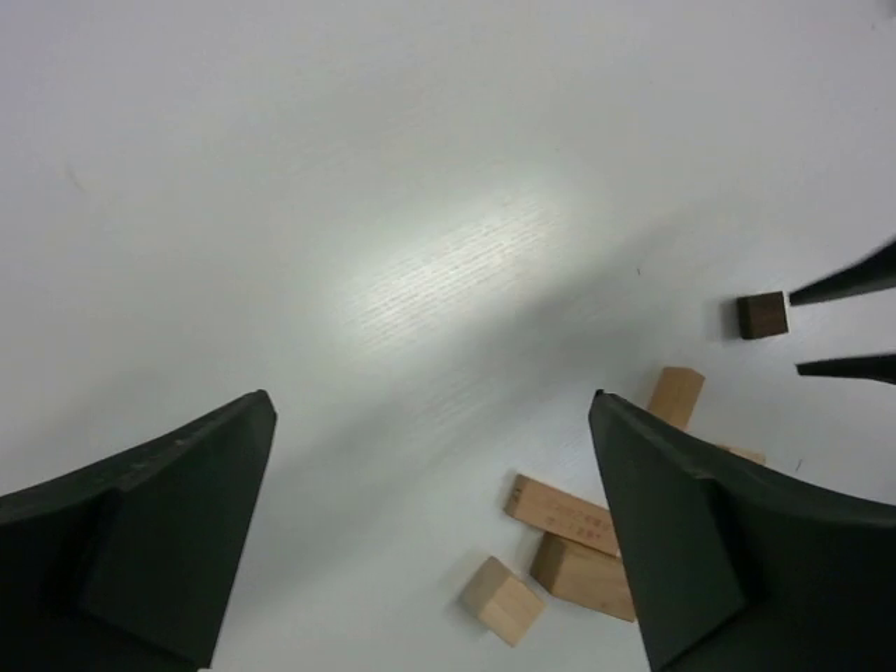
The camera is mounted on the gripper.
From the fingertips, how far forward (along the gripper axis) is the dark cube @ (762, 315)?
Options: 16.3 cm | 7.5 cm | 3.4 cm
16.3 cm
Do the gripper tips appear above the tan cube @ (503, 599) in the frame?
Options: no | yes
yes
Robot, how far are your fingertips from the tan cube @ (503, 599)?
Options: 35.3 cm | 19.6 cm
19.6 cm
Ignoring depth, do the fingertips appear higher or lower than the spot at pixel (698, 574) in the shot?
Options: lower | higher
higher
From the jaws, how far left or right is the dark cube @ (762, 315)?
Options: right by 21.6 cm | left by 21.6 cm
right by 21.6 cm
